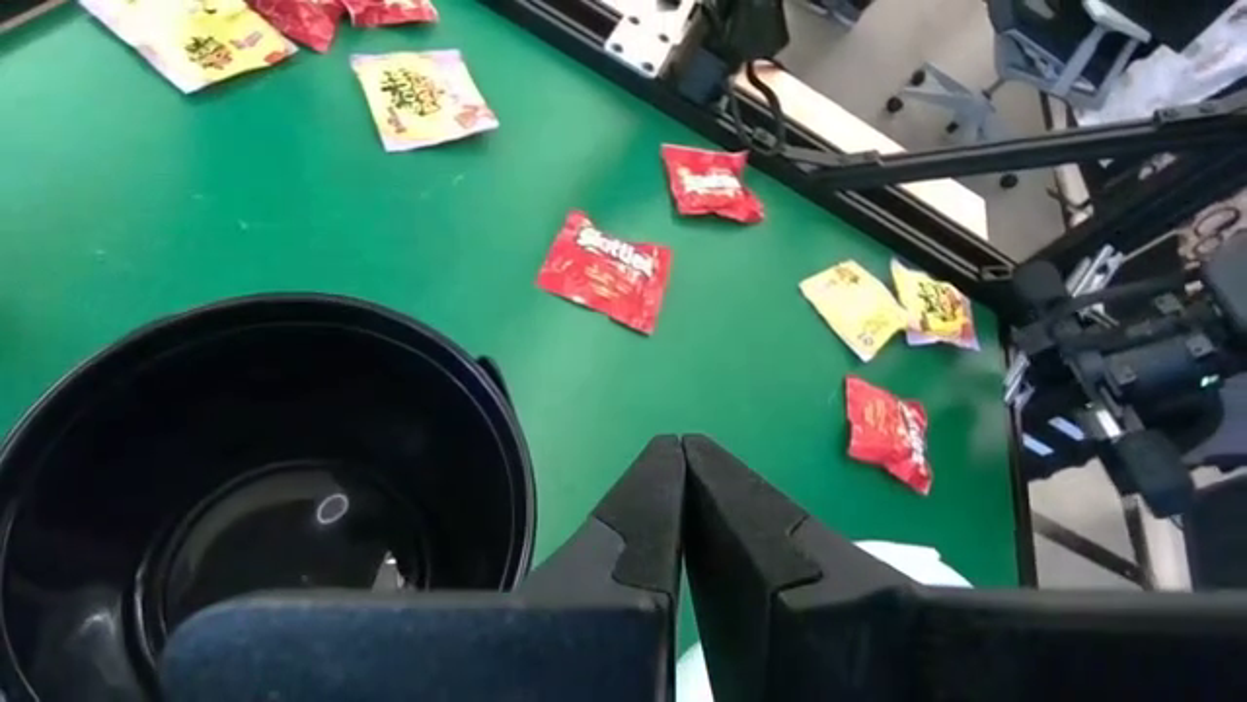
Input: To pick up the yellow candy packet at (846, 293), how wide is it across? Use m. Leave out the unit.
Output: 0.073
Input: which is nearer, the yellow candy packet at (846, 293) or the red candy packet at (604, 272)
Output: red candy packet
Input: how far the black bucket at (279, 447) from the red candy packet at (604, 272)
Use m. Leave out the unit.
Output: 0.222
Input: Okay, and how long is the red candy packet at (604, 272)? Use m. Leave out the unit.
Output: 0.081
